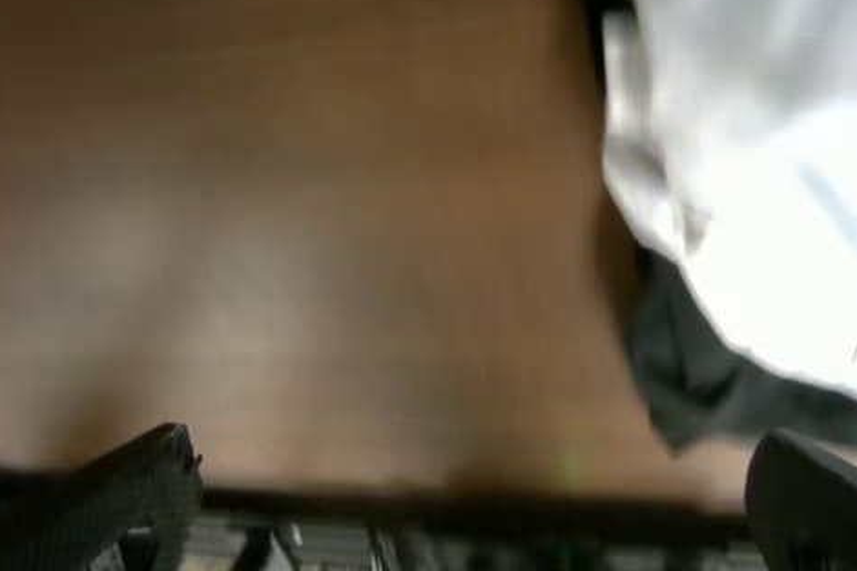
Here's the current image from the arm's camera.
Prompt: how far do my fingers have to go to hit the fabric @ x=832, y=145, each way
Round it.
Response: right: 11 cm, then up: 2 cm, then forward: 11 cm

